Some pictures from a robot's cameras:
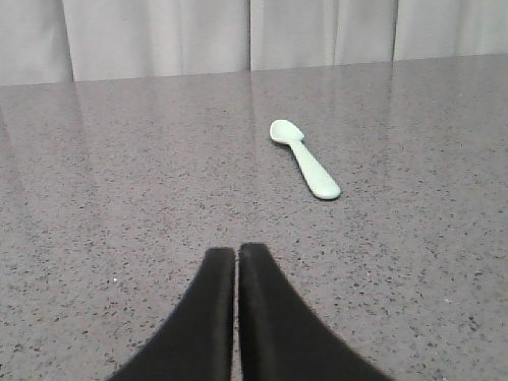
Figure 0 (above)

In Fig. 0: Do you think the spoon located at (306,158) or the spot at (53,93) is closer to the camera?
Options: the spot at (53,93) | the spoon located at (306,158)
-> the spoon located at (306,158)
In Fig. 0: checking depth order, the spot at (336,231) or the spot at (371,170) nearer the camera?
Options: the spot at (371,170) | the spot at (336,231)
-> the spot at (336,231)
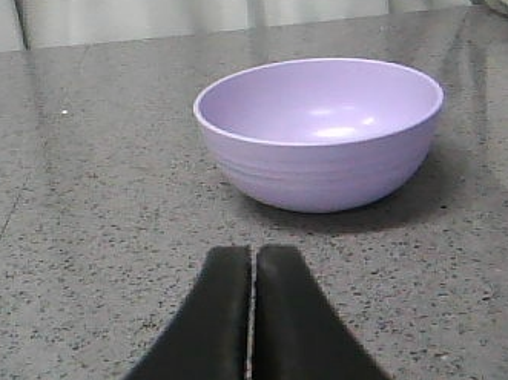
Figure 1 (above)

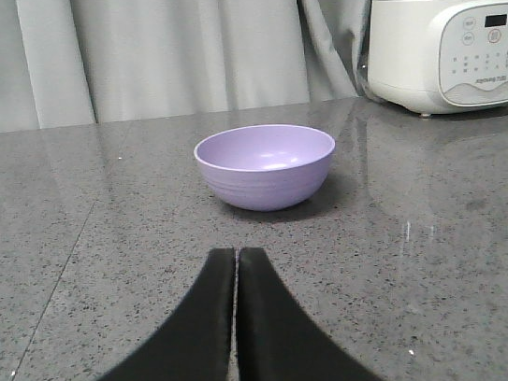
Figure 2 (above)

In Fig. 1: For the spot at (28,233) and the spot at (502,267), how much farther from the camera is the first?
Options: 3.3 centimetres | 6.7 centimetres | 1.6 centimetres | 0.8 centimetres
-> 6.7 centimetres
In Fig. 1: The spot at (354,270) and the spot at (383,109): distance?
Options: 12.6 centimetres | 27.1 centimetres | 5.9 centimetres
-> 12.6 centimetres
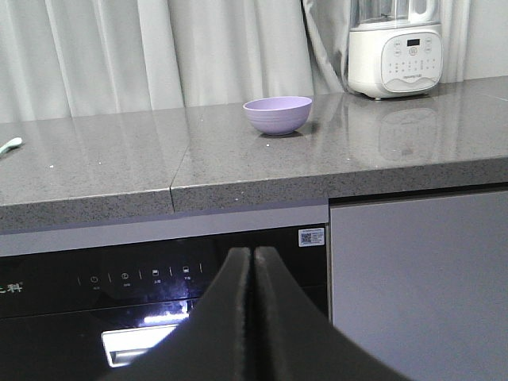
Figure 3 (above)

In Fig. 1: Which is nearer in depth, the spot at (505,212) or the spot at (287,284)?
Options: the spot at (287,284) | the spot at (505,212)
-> the spot at (287,284)
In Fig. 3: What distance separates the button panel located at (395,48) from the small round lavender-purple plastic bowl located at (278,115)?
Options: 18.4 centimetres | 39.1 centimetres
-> 39.1 centimetres
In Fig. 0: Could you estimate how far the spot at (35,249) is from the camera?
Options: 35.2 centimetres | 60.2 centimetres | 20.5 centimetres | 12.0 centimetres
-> 35.2 centimetres
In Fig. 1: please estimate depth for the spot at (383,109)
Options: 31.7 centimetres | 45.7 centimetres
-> 45.7 centimetres
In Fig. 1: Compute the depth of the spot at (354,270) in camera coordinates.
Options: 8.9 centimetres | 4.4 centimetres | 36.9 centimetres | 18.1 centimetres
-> 36.9 centimetres
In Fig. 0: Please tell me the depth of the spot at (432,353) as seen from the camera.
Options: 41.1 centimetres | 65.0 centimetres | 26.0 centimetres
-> 26.0 centimetres
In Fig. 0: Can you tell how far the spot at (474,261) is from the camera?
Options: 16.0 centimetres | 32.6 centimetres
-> 32.6 centimetres
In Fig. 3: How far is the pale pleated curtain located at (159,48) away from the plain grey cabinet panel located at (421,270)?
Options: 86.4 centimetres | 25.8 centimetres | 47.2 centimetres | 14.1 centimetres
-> 86.4 centimetres
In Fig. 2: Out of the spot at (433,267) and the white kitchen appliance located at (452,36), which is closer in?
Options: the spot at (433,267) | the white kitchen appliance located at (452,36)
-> the spot at (433,267)
